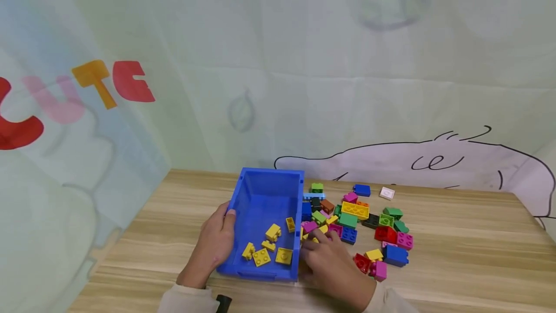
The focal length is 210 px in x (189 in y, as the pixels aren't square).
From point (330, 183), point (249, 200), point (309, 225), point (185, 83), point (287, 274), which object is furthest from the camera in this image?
point (330, 183)

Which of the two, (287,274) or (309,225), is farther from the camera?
(309,225)

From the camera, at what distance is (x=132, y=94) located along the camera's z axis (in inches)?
18.10

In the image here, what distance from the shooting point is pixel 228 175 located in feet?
2.125

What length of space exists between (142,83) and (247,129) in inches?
9.69

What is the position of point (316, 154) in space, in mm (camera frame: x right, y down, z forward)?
(78, -5, 550)

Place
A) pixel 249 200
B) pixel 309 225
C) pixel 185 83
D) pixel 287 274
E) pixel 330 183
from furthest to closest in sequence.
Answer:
pixel 330 183 > pixel 249 200 > pixel 309 225 > pixel 185 83 > pixel 287 274

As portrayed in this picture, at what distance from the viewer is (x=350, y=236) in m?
0.479

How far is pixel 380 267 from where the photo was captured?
1.385 feet

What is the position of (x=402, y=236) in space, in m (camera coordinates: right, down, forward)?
(0.262, 0.200, 0.480)

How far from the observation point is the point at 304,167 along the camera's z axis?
59.0cm

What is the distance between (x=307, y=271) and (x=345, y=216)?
0.171 meters

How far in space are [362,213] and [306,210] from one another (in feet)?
0.452

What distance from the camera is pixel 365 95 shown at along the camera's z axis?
428mm

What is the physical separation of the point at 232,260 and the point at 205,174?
296mm

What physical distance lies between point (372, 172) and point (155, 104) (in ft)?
1.876

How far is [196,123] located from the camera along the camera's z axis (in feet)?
1.705

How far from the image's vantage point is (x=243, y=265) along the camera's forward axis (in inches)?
17.39

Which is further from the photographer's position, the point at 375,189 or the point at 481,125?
the point at 375,189

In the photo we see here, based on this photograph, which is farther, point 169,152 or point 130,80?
point 169,152

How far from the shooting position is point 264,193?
56.3cm

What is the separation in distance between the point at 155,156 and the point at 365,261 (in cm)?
58.8

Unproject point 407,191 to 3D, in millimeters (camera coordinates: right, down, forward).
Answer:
(340, 107, 597)
